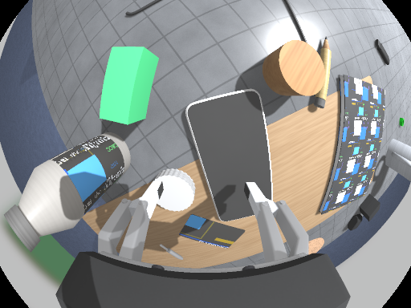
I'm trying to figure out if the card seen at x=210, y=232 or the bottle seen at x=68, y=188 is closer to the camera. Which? the bottle
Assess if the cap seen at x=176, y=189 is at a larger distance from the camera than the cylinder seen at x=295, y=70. yes
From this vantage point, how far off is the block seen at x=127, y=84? 0.092 metres
